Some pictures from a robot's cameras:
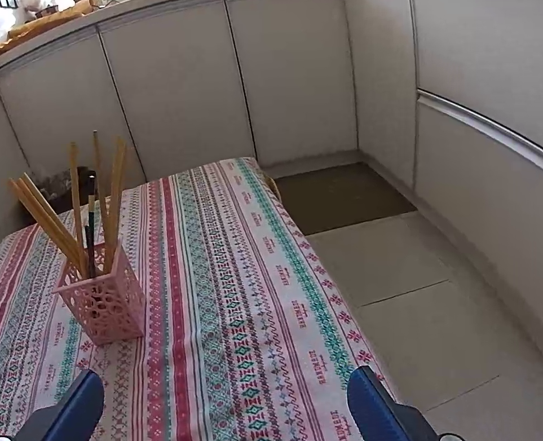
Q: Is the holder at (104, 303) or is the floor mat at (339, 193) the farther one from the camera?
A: The floor mat.
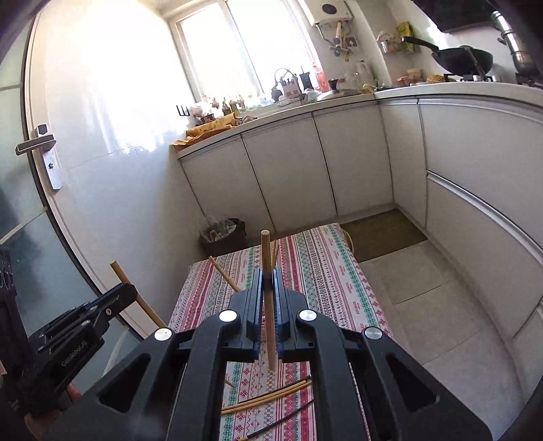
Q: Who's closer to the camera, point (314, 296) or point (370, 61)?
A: Point (314, 296).
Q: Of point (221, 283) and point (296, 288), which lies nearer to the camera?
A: Point (296, 288).
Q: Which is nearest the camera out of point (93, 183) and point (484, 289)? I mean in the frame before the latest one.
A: Point (484, 289).
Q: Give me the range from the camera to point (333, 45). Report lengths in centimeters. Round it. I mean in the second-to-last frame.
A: 111 centimetres.
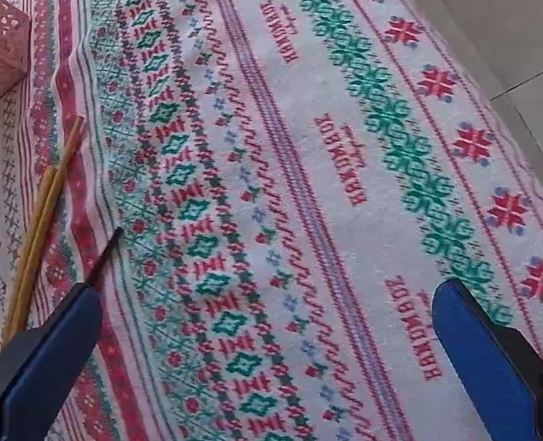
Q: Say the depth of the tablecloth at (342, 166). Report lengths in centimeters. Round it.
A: 16 centimetres.
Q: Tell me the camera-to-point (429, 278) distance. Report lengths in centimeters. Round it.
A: 14 centimetres.
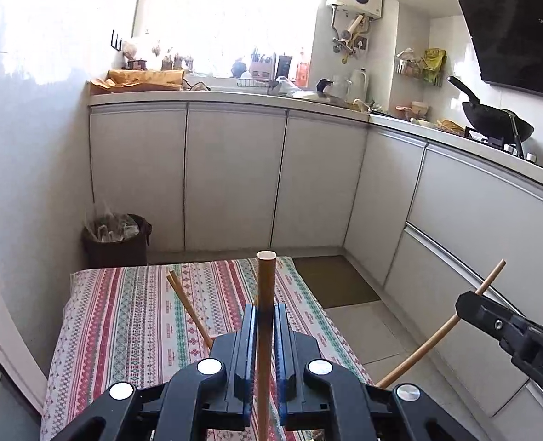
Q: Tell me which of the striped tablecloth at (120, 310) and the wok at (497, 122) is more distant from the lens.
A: The wok.
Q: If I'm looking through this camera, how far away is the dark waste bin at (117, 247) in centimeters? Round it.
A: 87 centimetres.
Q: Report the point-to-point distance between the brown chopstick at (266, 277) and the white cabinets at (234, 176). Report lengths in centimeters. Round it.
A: 109 centimetres.
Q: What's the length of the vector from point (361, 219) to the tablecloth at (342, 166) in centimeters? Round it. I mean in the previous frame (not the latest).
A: 2 centimetres.
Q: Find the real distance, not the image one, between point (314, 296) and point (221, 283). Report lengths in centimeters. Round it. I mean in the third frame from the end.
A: 32 centimetres.
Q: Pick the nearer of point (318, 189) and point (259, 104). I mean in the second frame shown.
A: Point (318, 189).
